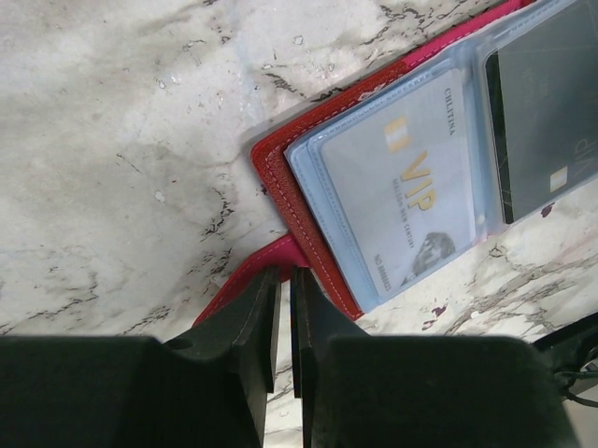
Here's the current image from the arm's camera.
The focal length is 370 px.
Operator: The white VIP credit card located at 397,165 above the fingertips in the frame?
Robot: yep
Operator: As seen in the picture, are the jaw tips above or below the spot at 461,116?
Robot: below
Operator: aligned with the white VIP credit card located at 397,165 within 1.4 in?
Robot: nope
